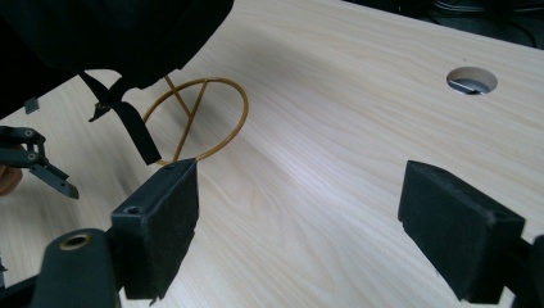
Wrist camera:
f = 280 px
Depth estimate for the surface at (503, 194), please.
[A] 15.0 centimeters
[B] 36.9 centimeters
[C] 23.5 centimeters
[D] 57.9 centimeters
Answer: C
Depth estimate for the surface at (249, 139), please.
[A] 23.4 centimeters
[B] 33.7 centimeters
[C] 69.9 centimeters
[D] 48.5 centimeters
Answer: B
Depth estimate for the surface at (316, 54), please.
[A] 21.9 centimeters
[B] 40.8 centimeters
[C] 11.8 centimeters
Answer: B
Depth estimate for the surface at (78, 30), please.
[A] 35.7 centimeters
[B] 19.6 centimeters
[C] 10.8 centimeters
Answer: B
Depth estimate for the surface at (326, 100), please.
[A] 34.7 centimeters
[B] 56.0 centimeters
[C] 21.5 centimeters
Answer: A
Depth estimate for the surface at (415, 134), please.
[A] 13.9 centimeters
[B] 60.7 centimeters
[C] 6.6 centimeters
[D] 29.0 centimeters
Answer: D
